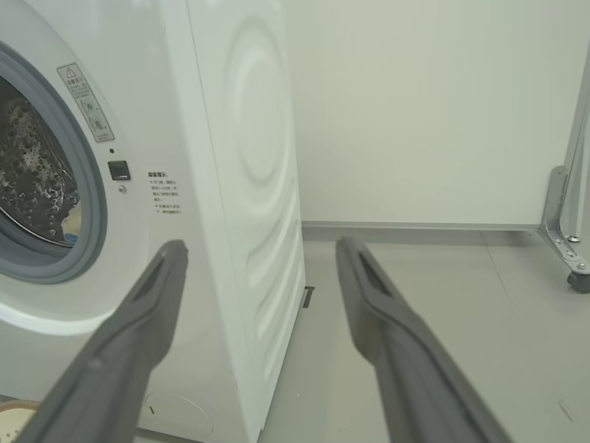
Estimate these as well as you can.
The spot at (135,373) sits 7.5 centimeters from the camera.
For the spot at (270,73) versus the spot at (469,434), closer to the camera is the spot at (469,434).
Checking the spot at (280,436) against the spot at (179,402), the farther from the camera turns out to be the spot at (280,436).
Looking through the camera, the spot at (315,33) is about 86.5 centimeters away.
Taking depth into account, the spot at (469,434) and the spot at (339,83) are 92.7 centimeters apart.
Relative to the camera, the spot at (339,83) sits at a depth of 91.1 centimeters.
The actual distance between the spot at (270,73) and the spot at (280,436) is close to 57.0 centimeters.
